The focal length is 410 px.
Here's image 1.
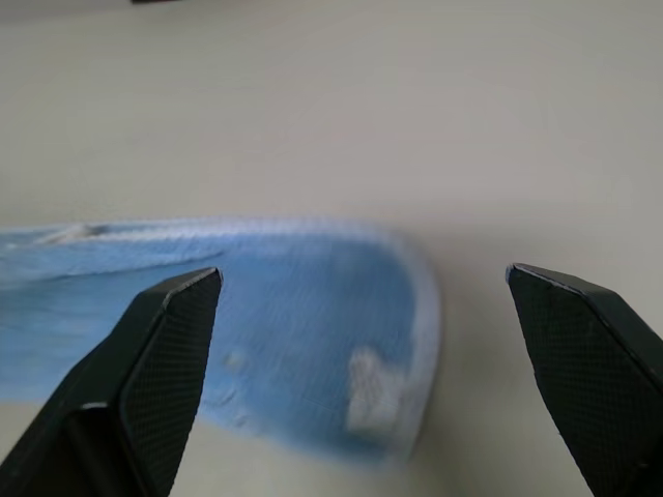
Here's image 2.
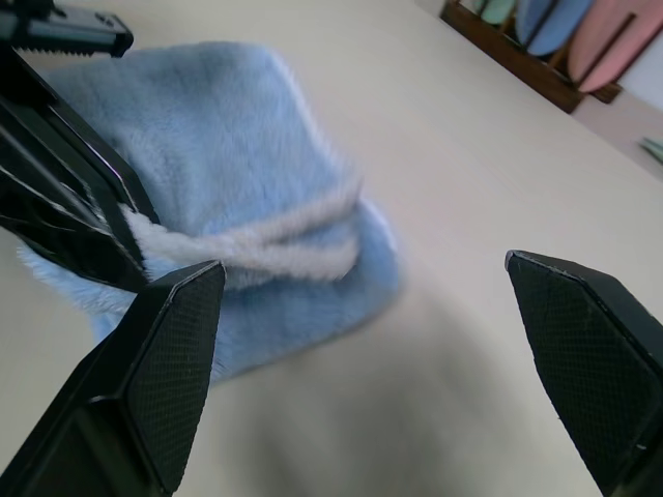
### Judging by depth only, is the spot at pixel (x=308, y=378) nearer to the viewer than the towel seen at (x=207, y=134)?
Yep.

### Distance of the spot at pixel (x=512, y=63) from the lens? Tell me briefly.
Close to 444 millimeters.

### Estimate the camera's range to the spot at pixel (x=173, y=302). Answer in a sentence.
The depth is 73 millimeters.

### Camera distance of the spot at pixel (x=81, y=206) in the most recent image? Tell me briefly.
Close to 102 millimeters.

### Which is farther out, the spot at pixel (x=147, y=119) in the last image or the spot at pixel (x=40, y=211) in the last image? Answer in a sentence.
The spot at pixel (x=147, y=119) in the last image, it's more distant.

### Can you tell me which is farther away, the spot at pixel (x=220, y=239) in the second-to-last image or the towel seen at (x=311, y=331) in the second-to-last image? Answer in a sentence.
It's the spot at pixel (x=220, y=239) in the second-to-last image.

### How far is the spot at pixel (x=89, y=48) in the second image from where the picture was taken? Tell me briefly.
About 148 millimeters from the camera.

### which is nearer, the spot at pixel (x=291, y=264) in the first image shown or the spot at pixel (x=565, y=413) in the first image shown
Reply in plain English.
Going with the spot at pixel (x=565, y=413) in the first image shown.

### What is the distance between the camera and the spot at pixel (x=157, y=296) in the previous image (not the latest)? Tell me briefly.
Roughly 74 millimeters from the viewpoint.

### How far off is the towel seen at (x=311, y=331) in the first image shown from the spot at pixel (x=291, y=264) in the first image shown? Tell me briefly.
Around 38 millimeters, point to point.

